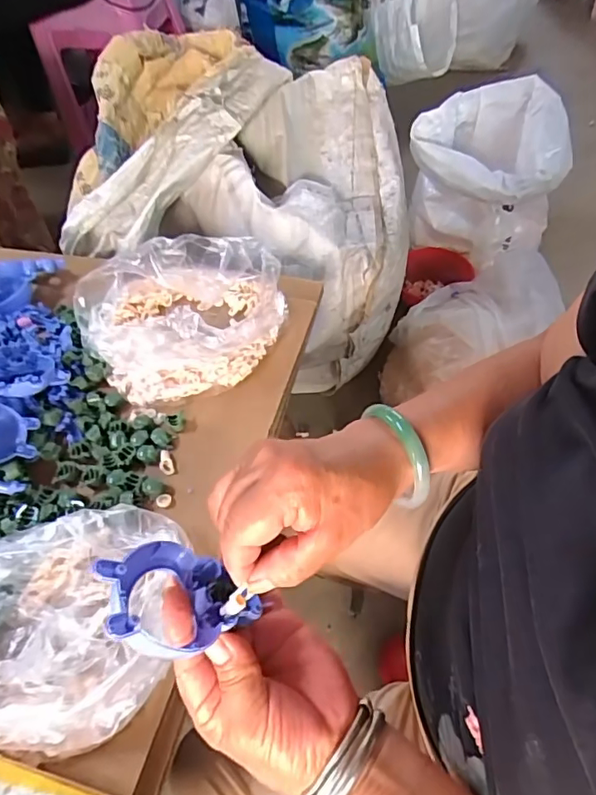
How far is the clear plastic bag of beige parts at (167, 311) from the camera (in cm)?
52.9
